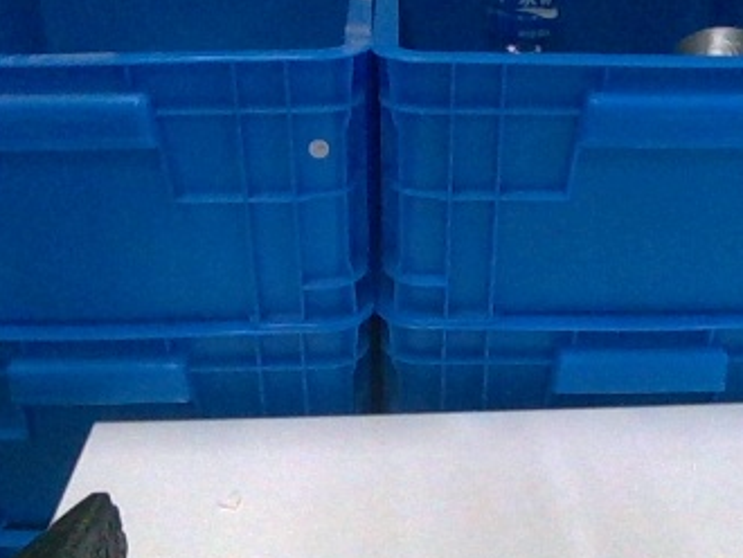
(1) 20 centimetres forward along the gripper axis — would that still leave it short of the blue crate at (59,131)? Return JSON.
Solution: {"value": true}
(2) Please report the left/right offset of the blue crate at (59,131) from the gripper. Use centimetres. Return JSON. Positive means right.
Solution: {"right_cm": -18.5}
